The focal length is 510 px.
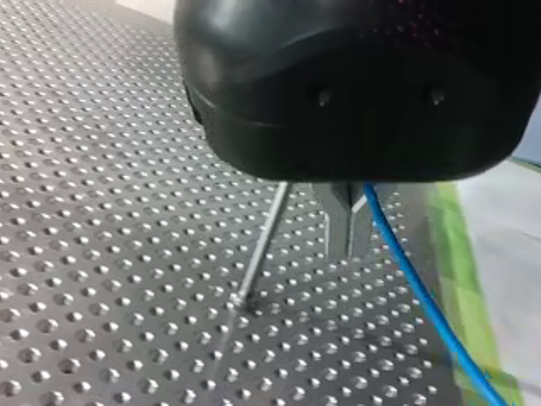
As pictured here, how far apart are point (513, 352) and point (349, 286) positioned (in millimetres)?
138

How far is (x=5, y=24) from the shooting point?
1.808 ft

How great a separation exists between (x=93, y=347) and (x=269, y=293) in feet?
0.389

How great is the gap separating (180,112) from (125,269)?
0.749 ft

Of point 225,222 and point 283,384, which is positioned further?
point 225,222

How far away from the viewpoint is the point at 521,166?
729mm

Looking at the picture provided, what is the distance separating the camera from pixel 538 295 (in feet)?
1.544

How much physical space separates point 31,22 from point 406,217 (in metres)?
0.445

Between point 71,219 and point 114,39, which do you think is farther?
point 114,39

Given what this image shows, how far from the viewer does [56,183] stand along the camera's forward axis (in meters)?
0.379

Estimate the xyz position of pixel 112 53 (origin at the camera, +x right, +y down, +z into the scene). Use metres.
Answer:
(-0.170, -0.162, 0.579)

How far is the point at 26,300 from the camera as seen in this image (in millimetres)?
293

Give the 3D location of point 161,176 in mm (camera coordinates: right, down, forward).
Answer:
(-88, -21, 423)

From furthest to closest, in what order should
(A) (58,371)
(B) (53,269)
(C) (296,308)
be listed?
(C) (296,308) > (B) (53,269) > (A) (58,371)

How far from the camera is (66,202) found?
0.367 m

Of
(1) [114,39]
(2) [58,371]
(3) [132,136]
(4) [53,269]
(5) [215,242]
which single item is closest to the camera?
(2) [58,371]

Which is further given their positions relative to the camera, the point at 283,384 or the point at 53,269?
the point at 53,269

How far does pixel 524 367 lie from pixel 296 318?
18.1 cm

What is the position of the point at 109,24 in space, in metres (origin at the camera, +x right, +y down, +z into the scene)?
(-0.191, -0.212, 0.638)

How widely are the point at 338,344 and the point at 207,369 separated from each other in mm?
91

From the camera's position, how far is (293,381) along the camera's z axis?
0.300m

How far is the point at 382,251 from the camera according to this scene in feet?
1.426

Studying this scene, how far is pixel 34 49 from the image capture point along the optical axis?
530mm
